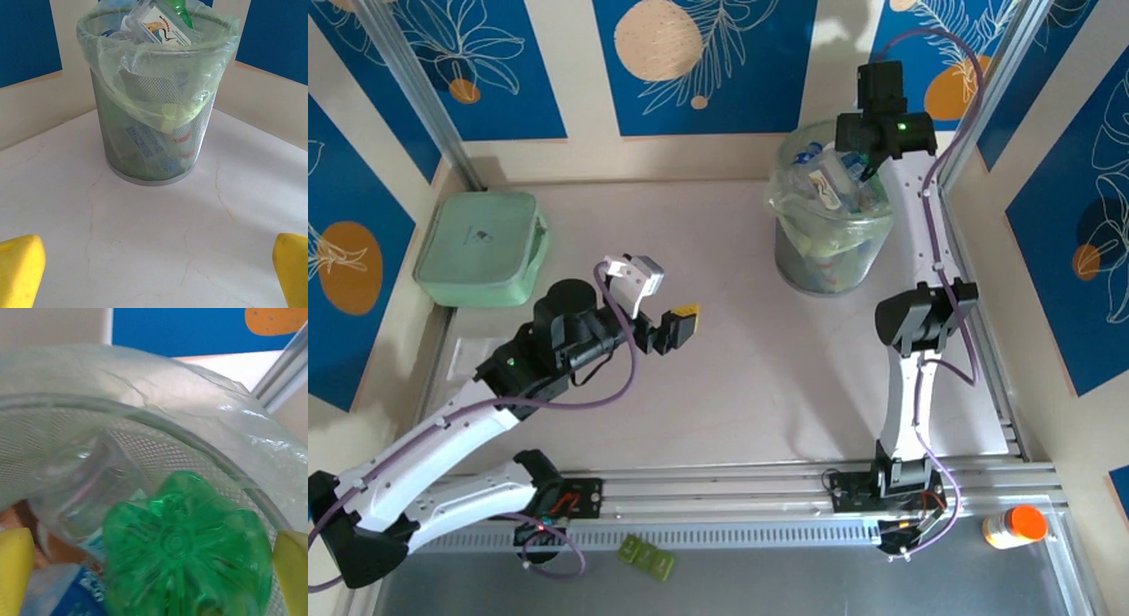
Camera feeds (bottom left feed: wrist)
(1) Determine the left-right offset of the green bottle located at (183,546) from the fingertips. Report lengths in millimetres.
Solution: right by 11
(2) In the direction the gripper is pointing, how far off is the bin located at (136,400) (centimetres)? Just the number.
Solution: 6.7
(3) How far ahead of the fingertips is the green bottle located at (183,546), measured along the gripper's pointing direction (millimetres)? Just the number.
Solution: 6
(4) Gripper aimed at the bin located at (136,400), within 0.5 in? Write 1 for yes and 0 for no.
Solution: 0
